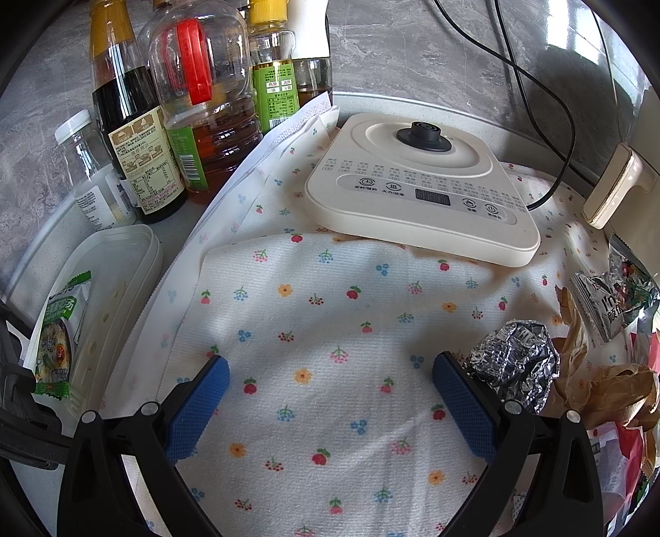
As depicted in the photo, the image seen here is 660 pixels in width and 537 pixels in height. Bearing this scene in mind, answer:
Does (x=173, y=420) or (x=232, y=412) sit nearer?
(x=173, y=420)

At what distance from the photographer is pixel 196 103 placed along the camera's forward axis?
0.131m

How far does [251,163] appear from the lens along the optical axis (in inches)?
7.03

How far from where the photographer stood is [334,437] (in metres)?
0.096

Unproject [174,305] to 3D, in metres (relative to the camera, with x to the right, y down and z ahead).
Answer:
(-0.079, 0.011, 0.112)

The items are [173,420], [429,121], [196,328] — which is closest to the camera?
[173,420]

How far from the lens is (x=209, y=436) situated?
0.093m

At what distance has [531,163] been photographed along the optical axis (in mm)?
241

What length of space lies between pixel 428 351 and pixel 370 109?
30.3cm

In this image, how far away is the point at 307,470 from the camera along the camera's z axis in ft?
0.283

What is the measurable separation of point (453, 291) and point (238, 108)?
20.0cm

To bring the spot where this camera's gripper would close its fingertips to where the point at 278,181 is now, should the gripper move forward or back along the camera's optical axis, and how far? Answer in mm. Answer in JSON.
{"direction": "forward", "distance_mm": 69}

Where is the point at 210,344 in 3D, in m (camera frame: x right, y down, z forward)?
(-0.062, 0.032, 0.120)

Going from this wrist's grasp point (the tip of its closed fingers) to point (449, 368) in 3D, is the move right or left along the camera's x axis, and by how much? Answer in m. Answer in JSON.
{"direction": "right", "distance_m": 0.049}

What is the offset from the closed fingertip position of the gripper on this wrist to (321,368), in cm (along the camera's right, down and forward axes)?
(-0.5, 0.3, -1.5)

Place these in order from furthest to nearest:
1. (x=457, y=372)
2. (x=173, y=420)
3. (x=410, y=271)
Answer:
(x=410, y=271) > (x=457, y=372) > (x=173, y=420)

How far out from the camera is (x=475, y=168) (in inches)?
7.19

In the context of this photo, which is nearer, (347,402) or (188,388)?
(188,388)

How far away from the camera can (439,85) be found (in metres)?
0.225

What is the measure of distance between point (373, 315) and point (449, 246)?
63mm

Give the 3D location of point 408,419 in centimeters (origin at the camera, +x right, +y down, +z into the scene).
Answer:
(3.5, 6.1, 9.9)

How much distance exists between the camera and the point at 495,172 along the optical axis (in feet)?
0.598

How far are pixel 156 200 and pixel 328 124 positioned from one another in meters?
0.200

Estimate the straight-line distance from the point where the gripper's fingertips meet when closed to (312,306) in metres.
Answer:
0.027

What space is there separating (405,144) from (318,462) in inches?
9.78

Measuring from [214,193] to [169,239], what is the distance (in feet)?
0.179

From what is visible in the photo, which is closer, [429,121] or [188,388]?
[188,388]
